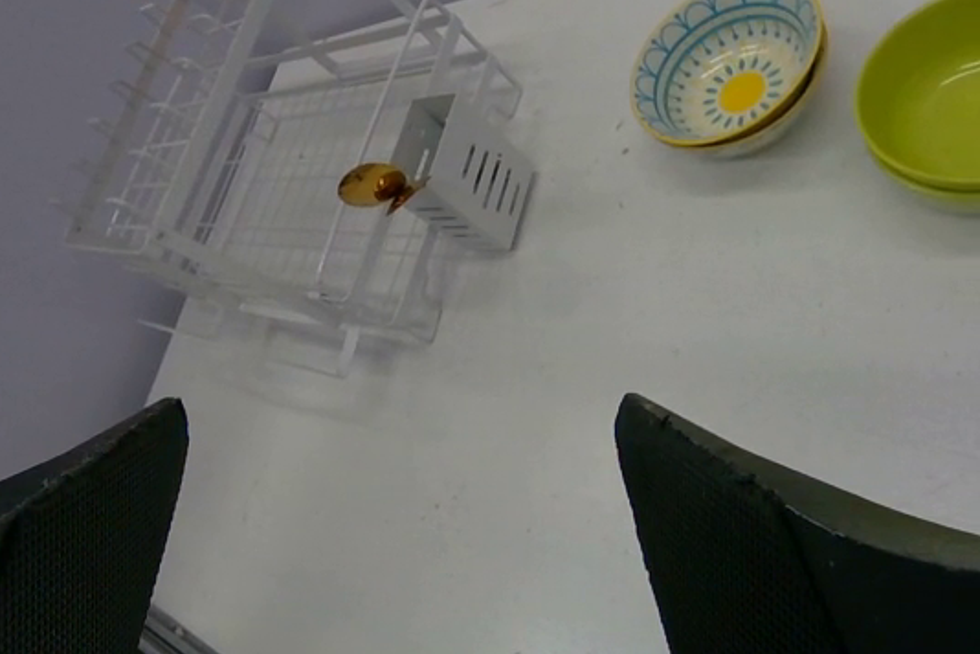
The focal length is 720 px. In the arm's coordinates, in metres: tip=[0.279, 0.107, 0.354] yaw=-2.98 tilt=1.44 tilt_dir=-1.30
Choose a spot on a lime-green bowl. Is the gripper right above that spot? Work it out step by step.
Lime-green bowl: at (918, 96)
Where the gripper would land: (821, 585)
Offset right in the image ≈ 0.123 m
Offset up in the image ≈ 0.239 m
Image right, in the arm's axes = (cos(yaw), sin(yaw)) = (cos(-2.98), sin(-2.98)) = (-0.987, -0.161)
Image up, in the arm's axes = (-sin(yaw), cos(yaw)) = (0.161, -0.987)
Move = offset right × image right + offset up × image up = 0.123 × (-0.987, -0.161) + 0.239 × (0.161, -0.987) = (-0.083, -0.256) m
New position = tip + move = (0.279, 0.107) + (-0.083, -0.256) = (0.196, -0.149) m
Length of the move = √((-0.083)² + (-0.256)²) = 0.269 m
Lined up (within 0.02 m)? 0.269 ≥ 0.02, so no
